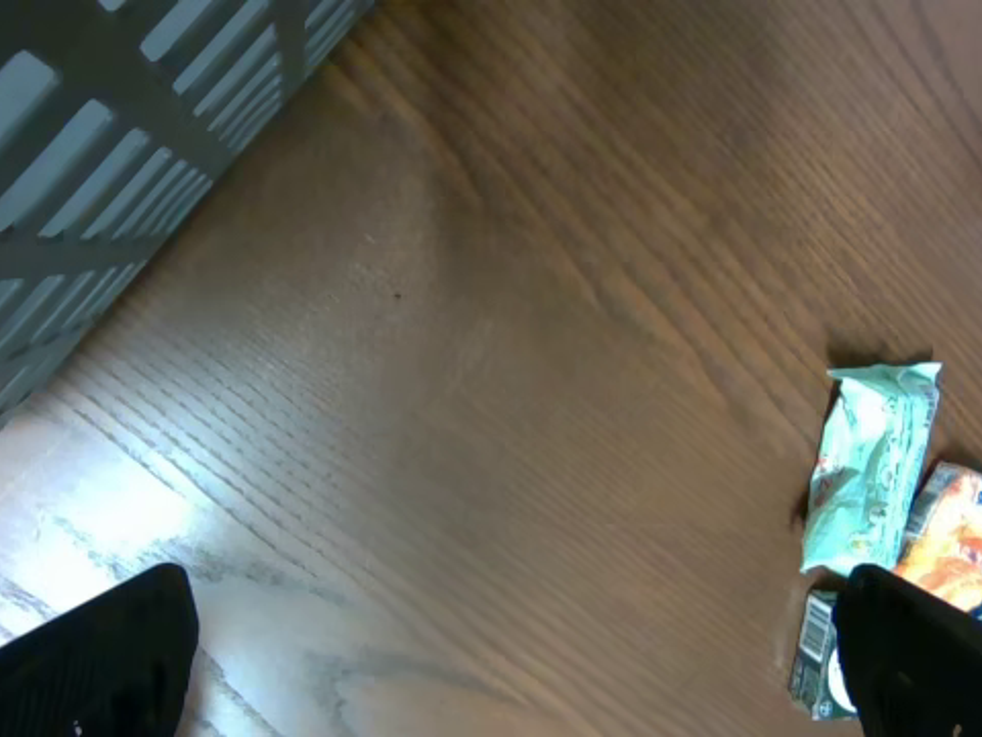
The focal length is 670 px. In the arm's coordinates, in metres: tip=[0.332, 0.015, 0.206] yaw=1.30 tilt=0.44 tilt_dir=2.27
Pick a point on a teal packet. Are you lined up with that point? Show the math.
Teal packet: at (884, 410)
Going straight down, the gripper lands at: (387, 398)
Error right in the picture ≈ 0.242 m
Error up in the picture ≈ -0.008 m
Picture right, in the arm's axes = (cos(yaw), sin(yaw)) = (cos(1.30), sin(1.30)) = (0.267, 0.964)
Picture up, in the arm's axes = (-sin(yaw), cos(yaw)) = (-0.964, 0.267)
Move = error right × picture right + error up × picture up = 0.242 × (0.267, 0.964) + (-0.008) × (-0.964, 0.267) = (0.072, 0.231) m
New position = tip + move = (0.332, 0.015) + (0.072, 0.231) = (0.404, 0.246) m
Length of the move = √(0.072² + 0.231²) = 0.242 m
Lined up (within 0.02 m)? 0.242 ≥ 0.02, so no
